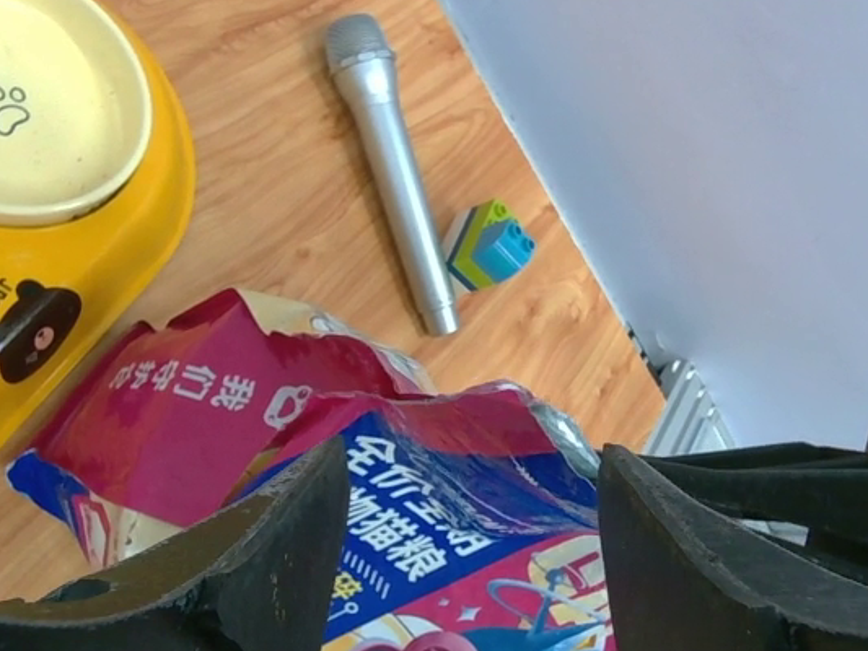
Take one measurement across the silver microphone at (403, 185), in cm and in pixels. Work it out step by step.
Actual size: about 23.2 cm
Endpoints: (347, 17), (452, 332)
Size in the image = sqrt((452 - 347)^2 + (332 - 17)^2) = 332 px
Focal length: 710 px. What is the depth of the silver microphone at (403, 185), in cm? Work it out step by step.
Depth = focal length * actual size / size in the image = 710 * 23.2 / 332 = 49.6 cm
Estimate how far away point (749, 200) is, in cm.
65.1
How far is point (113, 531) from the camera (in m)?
0.286
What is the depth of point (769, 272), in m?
0.692
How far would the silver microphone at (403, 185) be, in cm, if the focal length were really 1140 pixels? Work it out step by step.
Depth = focal length * actual size / size in the image = 1140 * 23.2 / 332 = 79.7 cm
